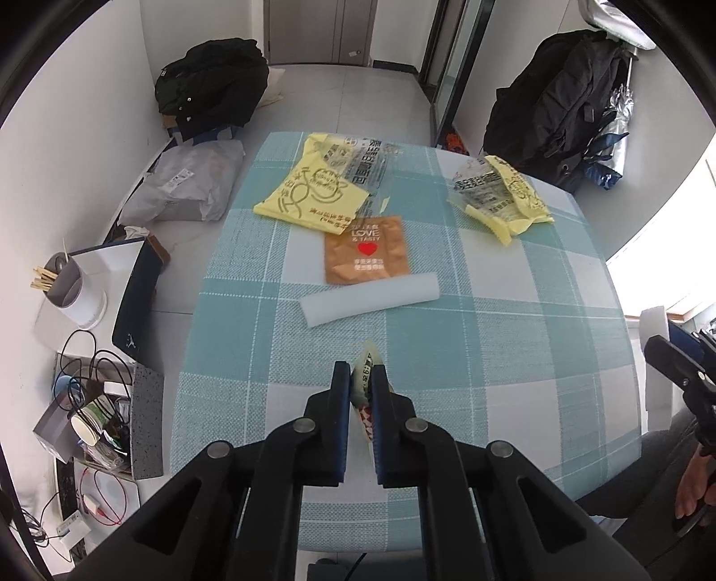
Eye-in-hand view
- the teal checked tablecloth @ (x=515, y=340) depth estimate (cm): 19.4
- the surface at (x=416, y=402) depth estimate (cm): 16.8
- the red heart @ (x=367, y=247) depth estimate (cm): 20.8
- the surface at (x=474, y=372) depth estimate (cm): 18.0
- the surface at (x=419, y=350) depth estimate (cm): 18.3
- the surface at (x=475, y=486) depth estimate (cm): 6.3
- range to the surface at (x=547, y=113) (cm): 31.1
